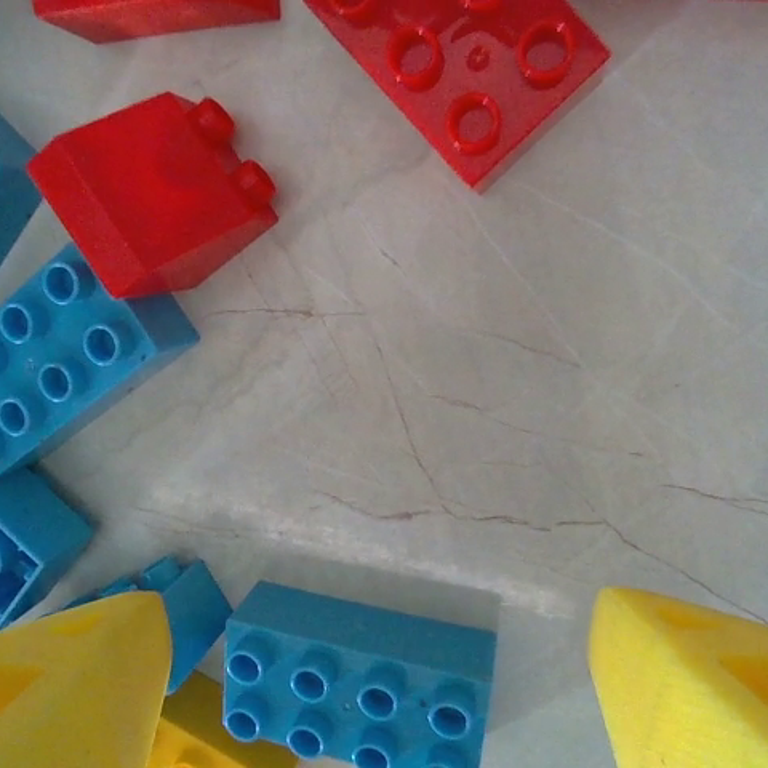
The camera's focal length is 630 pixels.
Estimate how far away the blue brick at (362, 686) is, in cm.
14.2
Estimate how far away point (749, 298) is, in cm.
12.4
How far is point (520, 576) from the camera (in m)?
0.15
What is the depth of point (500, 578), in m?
0.15
